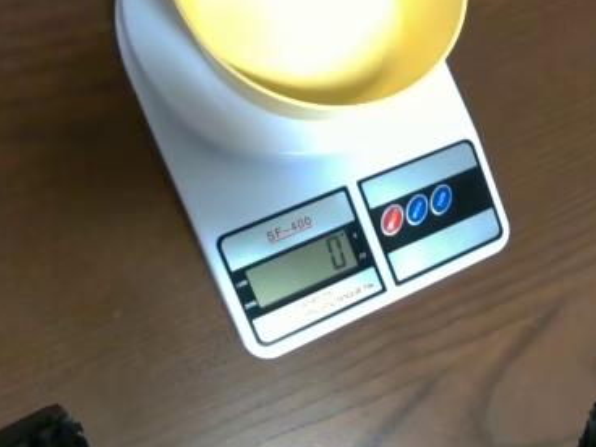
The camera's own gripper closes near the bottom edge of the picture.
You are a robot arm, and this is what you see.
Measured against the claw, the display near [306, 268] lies left.
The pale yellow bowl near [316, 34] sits one hundred ninety-four millimetres from the gripper's fingertips.
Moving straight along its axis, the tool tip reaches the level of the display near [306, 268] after one hundred fifty-one millimetres.
